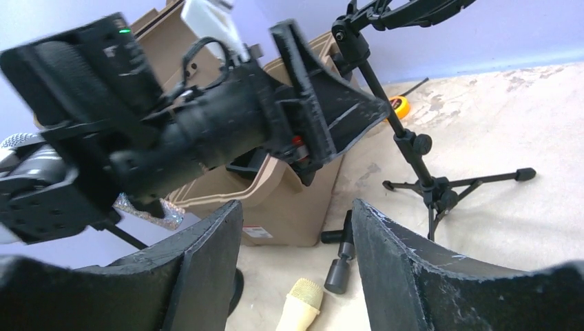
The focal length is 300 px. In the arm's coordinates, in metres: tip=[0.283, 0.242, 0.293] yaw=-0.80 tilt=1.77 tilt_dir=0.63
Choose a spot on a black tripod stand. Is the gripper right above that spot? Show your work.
Black tripod stand: pixel (424, 13)
Going straight down, the gripper lands: below the picture
Offset right in the picture ≈ 0.114 m
Offset up in the picture ≈ 0.096 m
Picture right, in the arm's axes = (cos(yaw), sin(yaw)) = (cos(-0.80), sin(-0.80)) = (0.697, -0.717)
Picture up, in the arm's axes = (-sin(yaw), cos(yaw)) = (0.717, 0.697)
Move = offset right × picture right + offset up × picture up = 0.114 × (0.697, -0.717) + 0.096 × (0.717, 0.697) = (0.148, -0.015) m
New position = tip + move = (0.283, 0.242) + (0.148, -0.015) = (0.431, 0.227) m
Length of the move = √(0.148² + (-0.015)²) = 0.149 m
Lined up (within 0.02 m)? 0.149 ≥ 0.02, so no
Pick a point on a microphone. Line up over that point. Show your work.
Microphone: pixel (301, 310)
Going straight down, the gripper lands: below the picture
Offset right in the picture ≈ -0.142 m
Offset up in the picture ≈ 0.117 m
Picture right, in the arm's axes = (cos(yaw), sin(yaw)) = (cos(-0.80), sin(-0.80)) = (0.697, -0.717)
Picture up, in the arm's axes = (-sin(yaw), cos(yaw)) = (0.717, 0.697)
Move = offset right × picture right + offset up × picture up = -0.142 × (0.697, -0.717) + 0.117 × (0.717, 0.697) = (-0.015, 0.183) m
New position = tip + move = (0.283, 0.242) + (-0.015, 0.183) = (0.268, 0.425) m
Length of the move = √((-0.015)² + 0.183²) = 0.184 m
Already lined up (within 0.02 m)? 0.184 ≥ 0.02, so no
